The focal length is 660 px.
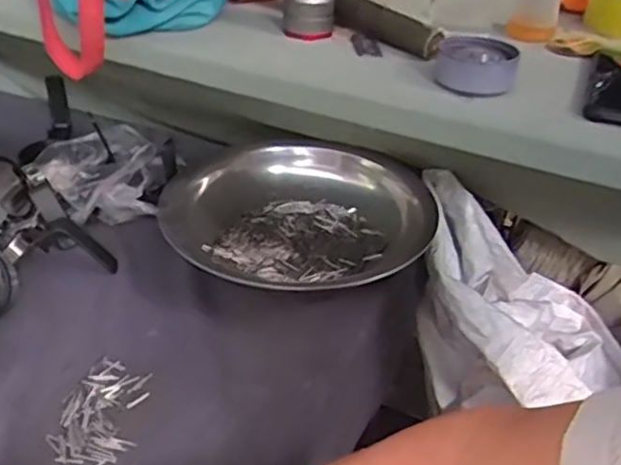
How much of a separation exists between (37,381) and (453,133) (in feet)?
1.24

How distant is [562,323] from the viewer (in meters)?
0.78

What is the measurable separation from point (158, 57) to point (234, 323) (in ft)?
0.83

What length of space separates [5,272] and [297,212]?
0.968 ft

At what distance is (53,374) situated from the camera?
1.716 feet

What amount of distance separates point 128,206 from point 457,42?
0.35m

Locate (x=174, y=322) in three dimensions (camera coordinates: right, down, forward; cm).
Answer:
(-11.7, 7.8, 57.4)

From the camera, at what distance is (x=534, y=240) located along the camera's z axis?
2.571 ft

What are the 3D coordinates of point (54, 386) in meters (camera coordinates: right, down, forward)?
(-0.199, 0.120, 0.515)

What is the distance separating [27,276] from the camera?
1.976 ft

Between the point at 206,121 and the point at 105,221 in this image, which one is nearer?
the point at 105,221

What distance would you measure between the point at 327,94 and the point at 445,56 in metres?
0.10

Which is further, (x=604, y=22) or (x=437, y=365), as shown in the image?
(x=437, y=365)

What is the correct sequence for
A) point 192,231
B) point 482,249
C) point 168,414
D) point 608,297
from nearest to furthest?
point 168,414 < point 192,231 < point 482,249 < point 608,297

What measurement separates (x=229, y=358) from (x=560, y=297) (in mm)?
446

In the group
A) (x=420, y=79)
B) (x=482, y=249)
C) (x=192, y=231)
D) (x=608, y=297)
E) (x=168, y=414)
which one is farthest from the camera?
(x=608, y=297)

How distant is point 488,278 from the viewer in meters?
0.73

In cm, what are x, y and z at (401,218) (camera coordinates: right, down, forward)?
(9.1, -1.4, 66.3)

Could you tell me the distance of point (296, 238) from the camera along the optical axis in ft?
2.23

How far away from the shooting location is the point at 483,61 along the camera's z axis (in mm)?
564

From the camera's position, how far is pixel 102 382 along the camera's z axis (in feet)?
1.71

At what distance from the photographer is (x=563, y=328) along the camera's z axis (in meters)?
0.78

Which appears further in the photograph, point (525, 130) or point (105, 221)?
point (105, 221)
